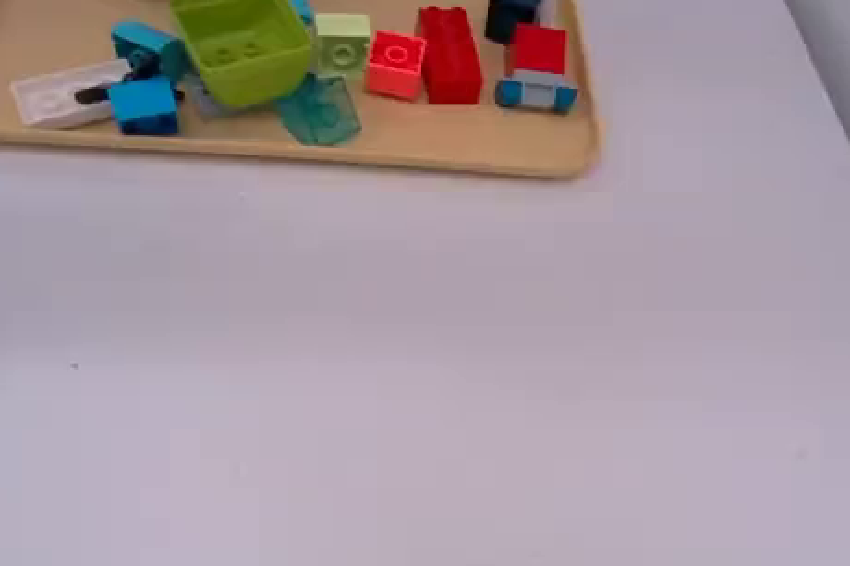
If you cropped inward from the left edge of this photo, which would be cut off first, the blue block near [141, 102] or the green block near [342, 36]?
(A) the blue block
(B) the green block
(A) the blue block
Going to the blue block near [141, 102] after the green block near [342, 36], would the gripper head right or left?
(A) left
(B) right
(A) left
